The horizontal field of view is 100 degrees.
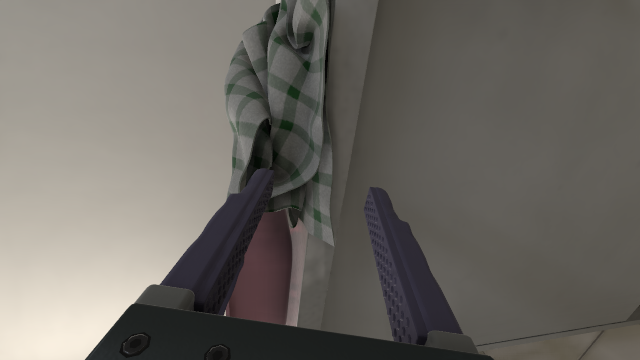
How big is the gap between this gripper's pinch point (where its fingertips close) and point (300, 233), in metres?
0.133

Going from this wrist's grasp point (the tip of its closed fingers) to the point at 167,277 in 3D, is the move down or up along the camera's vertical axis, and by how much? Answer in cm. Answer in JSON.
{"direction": "down", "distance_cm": 2.2}

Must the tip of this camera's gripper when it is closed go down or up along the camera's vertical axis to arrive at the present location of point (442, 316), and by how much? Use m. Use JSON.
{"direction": "down", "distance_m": 0.034}

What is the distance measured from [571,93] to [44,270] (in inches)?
53.43

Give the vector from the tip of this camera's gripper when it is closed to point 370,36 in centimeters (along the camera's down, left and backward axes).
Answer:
(-10.7, -3.5, -2.1)

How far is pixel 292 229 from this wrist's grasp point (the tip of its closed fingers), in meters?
0.191

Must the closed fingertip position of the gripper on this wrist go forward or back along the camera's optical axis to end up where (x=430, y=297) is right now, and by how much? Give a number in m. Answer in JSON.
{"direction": "back", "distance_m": 0.081}

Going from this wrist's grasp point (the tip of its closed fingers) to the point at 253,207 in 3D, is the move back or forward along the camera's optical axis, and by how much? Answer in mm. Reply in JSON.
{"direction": "back", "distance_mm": 48}

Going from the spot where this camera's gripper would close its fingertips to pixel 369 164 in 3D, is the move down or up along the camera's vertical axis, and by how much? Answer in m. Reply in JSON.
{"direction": "up", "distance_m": 0.023}

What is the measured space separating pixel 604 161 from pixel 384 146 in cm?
32.1

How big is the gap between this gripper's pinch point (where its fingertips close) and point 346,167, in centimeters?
6.8

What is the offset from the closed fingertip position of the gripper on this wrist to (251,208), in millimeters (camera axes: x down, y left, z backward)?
(6, 31, 49)

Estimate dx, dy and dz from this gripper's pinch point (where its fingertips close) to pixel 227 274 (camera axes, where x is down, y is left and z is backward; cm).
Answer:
(2.5, 3.1, 7.9)

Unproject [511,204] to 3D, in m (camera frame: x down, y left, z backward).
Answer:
(0.032, -0.252, -0.353)

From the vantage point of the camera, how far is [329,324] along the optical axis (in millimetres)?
380

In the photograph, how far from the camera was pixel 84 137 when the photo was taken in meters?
0.727

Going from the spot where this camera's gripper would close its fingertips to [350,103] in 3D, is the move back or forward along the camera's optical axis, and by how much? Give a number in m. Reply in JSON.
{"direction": "forward", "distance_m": 0.038}

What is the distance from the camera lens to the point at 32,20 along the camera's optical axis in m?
0.605

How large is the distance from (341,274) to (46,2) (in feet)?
2.813

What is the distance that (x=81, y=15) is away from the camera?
61.9 cm
